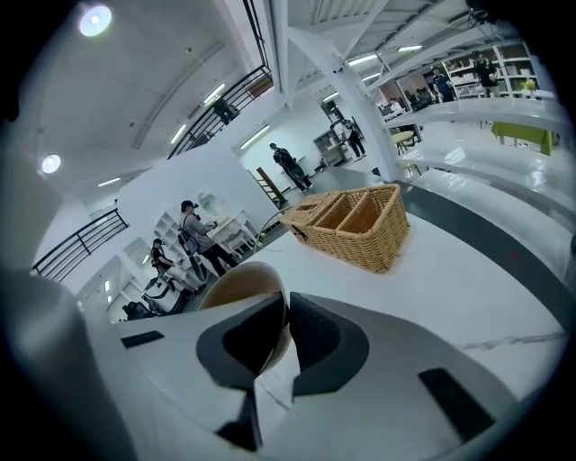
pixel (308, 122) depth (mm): 3926
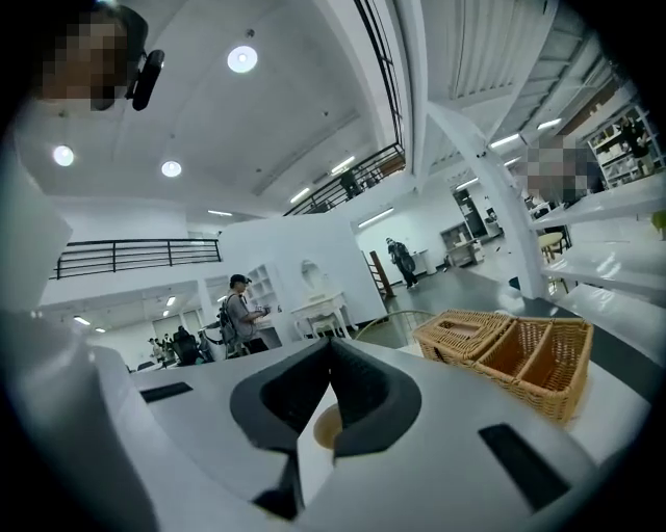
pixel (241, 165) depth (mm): 4825
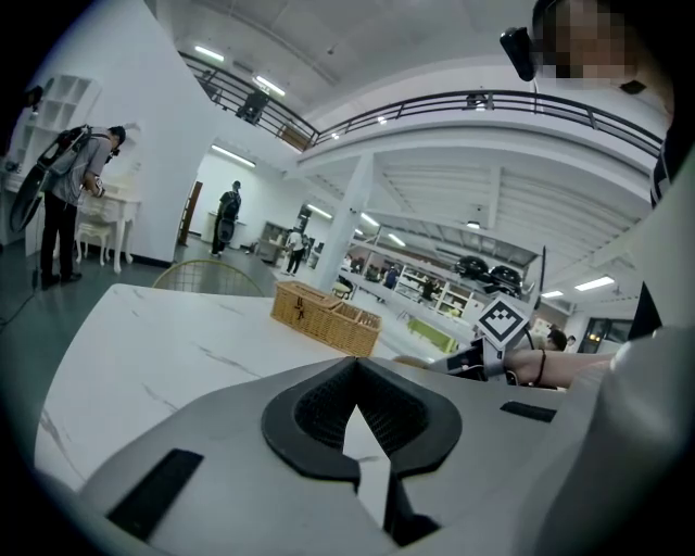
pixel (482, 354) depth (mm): 198
